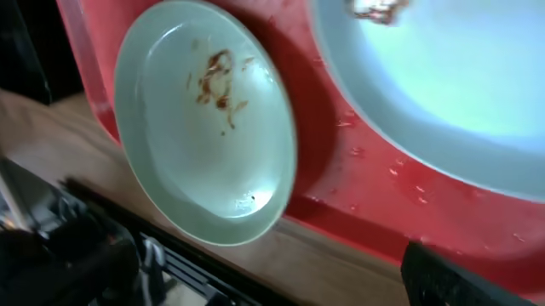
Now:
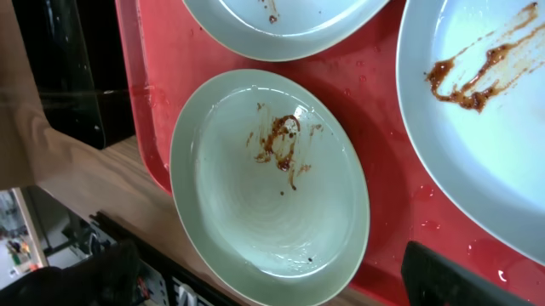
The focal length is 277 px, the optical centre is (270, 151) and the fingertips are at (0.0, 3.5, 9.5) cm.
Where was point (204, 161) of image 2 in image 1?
[150, 109]
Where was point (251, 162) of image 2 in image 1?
[193, 105]
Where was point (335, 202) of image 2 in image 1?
[270, 138]
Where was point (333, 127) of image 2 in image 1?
[262, 58]
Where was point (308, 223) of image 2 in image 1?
[248, 162]
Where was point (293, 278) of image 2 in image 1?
[240, 217]
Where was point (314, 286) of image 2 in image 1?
[257, 222]
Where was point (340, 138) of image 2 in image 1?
[269, 70]
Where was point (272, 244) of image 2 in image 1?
[219, 186]
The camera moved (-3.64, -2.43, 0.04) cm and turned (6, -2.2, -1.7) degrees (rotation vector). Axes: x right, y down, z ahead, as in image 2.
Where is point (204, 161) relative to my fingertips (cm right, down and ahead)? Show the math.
Same point in image 1: (150, 109)
Lens distortion: small
Corrected for the turn = (150, 109) rotated by (-6, 2.2, 1.7) degrees = (164, 135)
Parallax in x = 164 - 204 = -40 px
Pixels from centre = 164 - 270 = -106 px
Depth = (focal length * move right - pixels from centre * move ahead) / parallax = (277 * (-3.64) - (-106) * 0.04) / (-40) = (-1008.28 - (-4.24)) / (-40) = -1004.04 / (-40) = 25.1 cm
Right of the camera = (x - centre x) * depth / focal length = (204 - 270) * 25.1 / 277 = -6.0 cm
Down from the camera = (y - centre y) * depth / focal length = (161 - 151) * 25.1 / 277 = 0.9 cm
From the fingertips = (right, down, depth) - fingertips = (-6.0, 0.9, 25.1) - (0.0, 3.5, 9.5) = (-6.0, -2.6, 15.6) cm
Would the fingertips close on that exact spot? no
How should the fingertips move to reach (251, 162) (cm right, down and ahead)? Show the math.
Same point in image 1: (193, 105)
Lens distortion: small
Corrected for the turn = (193, 105) rotated by (-6, 2.2, 1.7) degrees = (206, 133)
Parallax in x = 206 - 251 = -45 px
Pixels from centre = 206 - 270 = -64 px
Depth = (focal length * move right - pixels from centre * move ahead) / parallax = (277 * (-3.64) - (-64) * 0.04) / (-45) = (-1008.28 - (-2.56)) / (-45) = -1005.72 / (-45) = 22.3 cm
Right of the camera = (x - centre x) * depth / focal length = (251 - 270) * 22.3 / 277 = -1.5 cm
Down from the camera = (y - centre y) * depth / focal length = (162 - 151) * 22.3 / 277 = 0.9 cm
From the fingertips = (right, down, depth) - fingertips = (-1.5, 0.9, 22.3) - (0.0, 3.5, 9.5) = (-1.5, -2.6, 12.8) cm
Would the fingertips close on that exact spot? no
